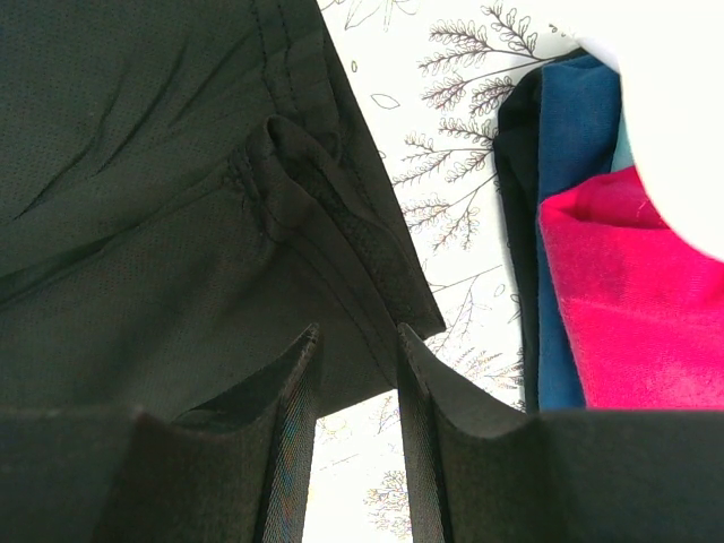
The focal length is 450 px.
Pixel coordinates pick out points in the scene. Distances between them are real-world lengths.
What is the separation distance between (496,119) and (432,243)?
1.97 inches

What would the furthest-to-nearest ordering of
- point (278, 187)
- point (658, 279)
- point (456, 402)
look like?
point (278, 187) → point (658, 279) → point (456, 402)

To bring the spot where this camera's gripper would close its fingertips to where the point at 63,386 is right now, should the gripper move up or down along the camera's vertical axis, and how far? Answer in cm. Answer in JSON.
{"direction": "down", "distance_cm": 2.6}

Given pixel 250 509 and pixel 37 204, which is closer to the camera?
pixel 250 509

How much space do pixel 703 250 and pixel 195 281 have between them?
6.07 inches

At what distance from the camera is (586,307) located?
0.434 ft

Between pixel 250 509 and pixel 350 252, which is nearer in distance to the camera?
pixel 250 509

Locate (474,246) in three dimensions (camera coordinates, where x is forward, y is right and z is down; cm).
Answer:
(17.6, 4.4, -1.2)

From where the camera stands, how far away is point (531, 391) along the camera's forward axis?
0.671 ft

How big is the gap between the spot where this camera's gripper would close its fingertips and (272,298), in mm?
45

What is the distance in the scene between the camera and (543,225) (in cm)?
13.5

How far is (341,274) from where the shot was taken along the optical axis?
6.88 inches

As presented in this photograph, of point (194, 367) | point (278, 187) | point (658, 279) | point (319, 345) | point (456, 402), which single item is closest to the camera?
point (456, 402)

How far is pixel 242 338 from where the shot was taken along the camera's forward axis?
0.598 ft

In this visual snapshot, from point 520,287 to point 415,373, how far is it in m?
0.09

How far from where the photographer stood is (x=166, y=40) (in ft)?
0.44

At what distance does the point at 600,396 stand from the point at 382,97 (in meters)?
0.12

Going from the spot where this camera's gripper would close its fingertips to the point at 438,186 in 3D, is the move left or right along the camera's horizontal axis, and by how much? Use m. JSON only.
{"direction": "right", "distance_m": 0.029}

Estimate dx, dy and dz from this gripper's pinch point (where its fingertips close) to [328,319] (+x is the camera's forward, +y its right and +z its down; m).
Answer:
(0.033, -0.012, -0.002)

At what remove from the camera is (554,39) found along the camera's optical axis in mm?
146

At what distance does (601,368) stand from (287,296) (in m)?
0.11

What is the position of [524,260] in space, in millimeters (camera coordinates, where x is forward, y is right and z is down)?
(167, 61, -6)

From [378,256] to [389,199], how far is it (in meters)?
0.02

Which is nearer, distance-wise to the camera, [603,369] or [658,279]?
[658,279]

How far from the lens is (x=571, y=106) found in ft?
0.42

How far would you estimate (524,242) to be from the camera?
0.16 meters

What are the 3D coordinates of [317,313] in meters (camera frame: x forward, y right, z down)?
(0.181, -0.018, 0.015)
